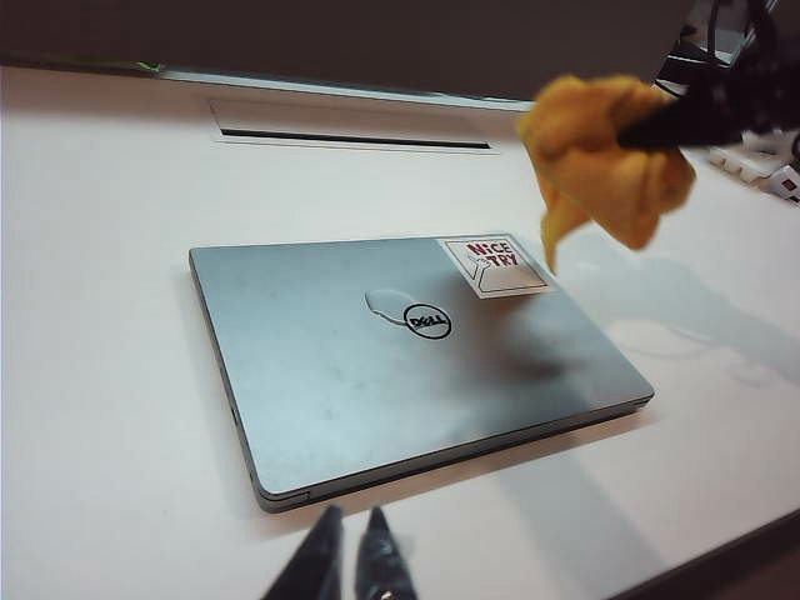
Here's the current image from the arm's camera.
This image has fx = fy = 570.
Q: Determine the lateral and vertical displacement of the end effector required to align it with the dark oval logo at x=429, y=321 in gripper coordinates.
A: Right by 2.1 cm and down by 15.4 cm.
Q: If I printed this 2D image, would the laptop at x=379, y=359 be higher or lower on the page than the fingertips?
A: Higher.
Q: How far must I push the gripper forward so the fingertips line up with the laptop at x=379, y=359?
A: 27.1 cm.
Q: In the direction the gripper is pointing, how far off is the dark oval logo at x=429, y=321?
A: 32.4 cm.
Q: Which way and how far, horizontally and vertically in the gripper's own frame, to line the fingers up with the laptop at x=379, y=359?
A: Left by 1.6 cm and down by 15.5 cm.
